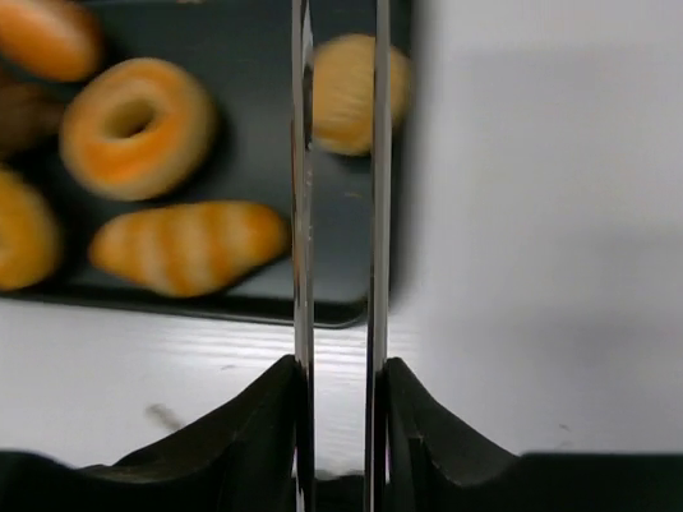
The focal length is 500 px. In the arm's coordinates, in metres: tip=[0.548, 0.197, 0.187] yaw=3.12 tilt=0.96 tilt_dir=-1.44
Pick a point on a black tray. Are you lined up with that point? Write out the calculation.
Black tray: pixel (231, 44)
Going straight down, the gripper lands at: (410, 352)
Error right in the picture ≈ -0.121 m
Error up in the picture ≈ 0.210 m
Picture right, in the arm's axes = (cos(yaw), sin(yaw)) = (cos(3.12), sin(3.12)) = (-1.000, 0.022)
Picture up, in the arm's axes = (-sin(yaw), cos(yaw)) = (-0.022, -1.000)
Move = error right * picture right + error up * picture up = -0.121 * (-1.000, 0.022) + 0.210 * (-0.022, -1.000) = (0.116, -0.213) m
Target = tip + move = (0.548, 0.197) + (0.116, -0.213) = (0.664, -0.016) m
Length of the move = sqrt(0.116^2 + (-0.213)^2) = 0.243 m
Lined up (within 0.02 m)? 0.243 >= 0.02, so no
